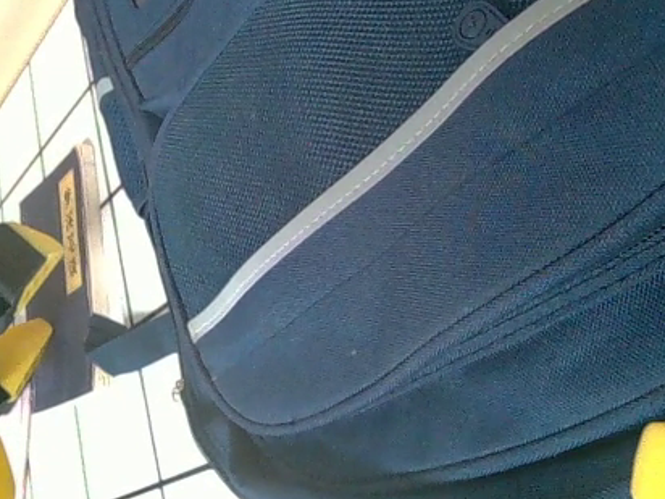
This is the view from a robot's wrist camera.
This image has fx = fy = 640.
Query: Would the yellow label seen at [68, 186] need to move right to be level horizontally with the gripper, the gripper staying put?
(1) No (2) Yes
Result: (2)
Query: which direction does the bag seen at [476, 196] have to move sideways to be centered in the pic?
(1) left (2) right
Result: (1)
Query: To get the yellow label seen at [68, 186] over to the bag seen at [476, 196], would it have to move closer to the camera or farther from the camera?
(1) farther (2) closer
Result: (2)
